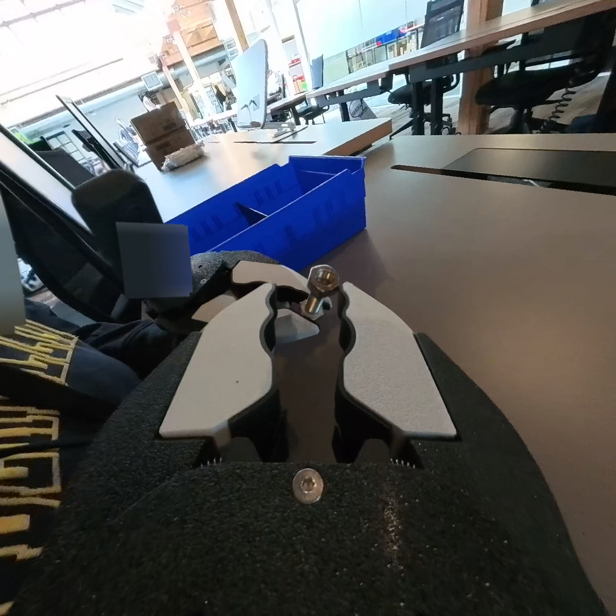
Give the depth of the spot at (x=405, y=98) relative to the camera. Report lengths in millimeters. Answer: Maybe 2403 millimeters.
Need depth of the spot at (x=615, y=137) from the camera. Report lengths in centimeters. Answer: Estimated at 38.4 centimeters.
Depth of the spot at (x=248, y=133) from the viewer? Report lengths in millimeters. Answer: 1478 millimeters.
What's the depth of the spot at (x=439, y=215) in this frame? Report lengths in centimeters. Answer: I'd estimate 38.3 centimeters.
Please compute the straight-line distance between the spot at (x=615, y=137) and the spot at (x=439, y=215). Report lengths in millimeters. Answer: Best guess: 287 millimeters.
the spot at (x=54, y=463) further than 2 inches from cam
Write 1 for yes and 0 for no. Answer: 1
